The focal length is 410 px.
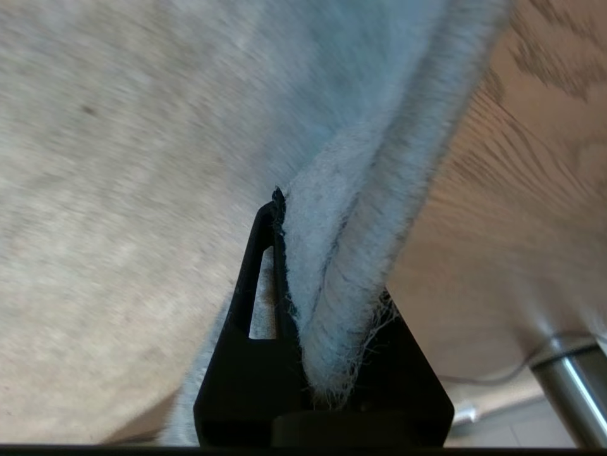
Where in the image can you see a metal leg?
[576,380]

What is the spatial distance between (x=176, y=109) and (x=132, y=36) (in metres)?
0.039

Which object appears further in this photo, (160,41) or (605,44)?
(605,44)

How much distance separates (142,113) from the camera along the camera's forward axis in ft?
0.675

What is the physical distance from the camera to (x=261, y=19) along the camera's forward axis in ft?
0.612

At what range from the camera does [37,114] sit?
191mm

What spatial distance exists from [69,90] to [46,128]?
0.086 feet

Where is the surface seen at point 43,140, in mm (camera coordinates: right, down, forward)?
(-136, -46, 202)

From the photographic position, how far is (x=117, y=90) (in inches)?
7.68

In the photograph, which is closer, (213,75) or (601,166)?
(213,75)

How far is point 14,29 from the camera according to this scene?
0.160 metres

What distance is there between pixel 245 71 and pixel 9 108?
0.114 metres

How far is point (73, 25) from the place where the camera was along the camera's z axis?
6.59 inches

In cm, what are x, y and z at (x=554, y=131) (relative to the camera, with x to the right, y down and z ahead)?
(20.6, -8.0, 36.0)

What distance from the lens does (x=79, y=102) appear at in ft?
0.635

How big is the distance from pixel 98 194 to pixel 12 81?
0.081m

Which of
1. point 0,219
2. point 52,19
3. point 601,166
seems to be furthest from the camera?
point 601,166

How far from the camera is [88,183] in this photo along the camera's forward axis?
0.233m
